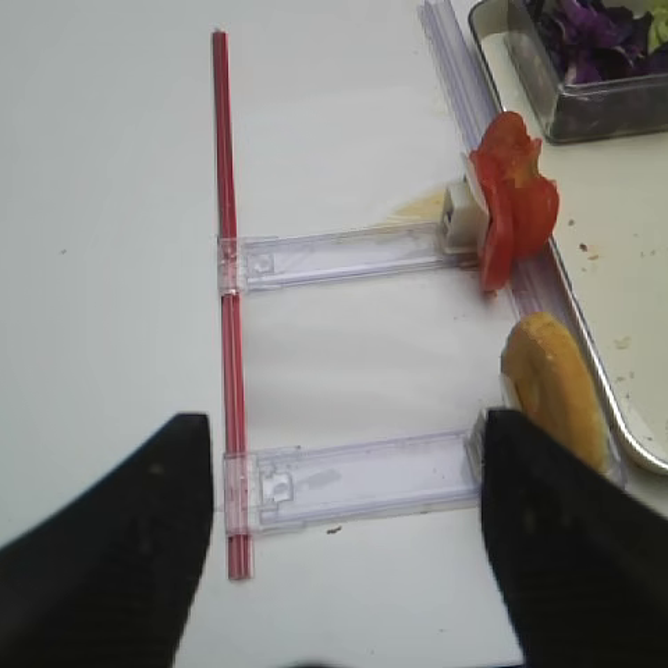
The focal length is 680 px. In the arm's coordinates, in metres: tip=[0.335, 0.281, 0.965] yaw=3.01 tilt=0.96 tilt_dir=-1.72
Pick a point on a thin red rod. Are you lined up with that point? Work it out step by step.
Thin red rod: pixel (227, 322)
Spot straight below the gripper: (335, 635)
Gap right in the picture ≈ -0.059 m
Gap up in the picture ≈ 0.160 m
Picture right, in the arm's axes = (cos(yaw), sin(yaw)) = (cos(3.01), sin(3.01)) = (-0.991, 0.131)
Picture up, in the arm's axes = (-sin(yaw), cos(yaw)) = (-0.131, -0.991)
Move = gap right × picture right + gap up × picture up = -0.059 × (-0.991, 0.131) + 0.160 × (-0.131, -0.991) = (0.038, -0.166) m
New position = tip + move = (0.335, 0.281) + (0.038, -0.166) = (0.373, 0.115) m
Length of the move = √(0.038² + (-0.166)²) = 0.170 m
Lined up (within 0.02 m)? 0.170 ≥ 0.02, so no
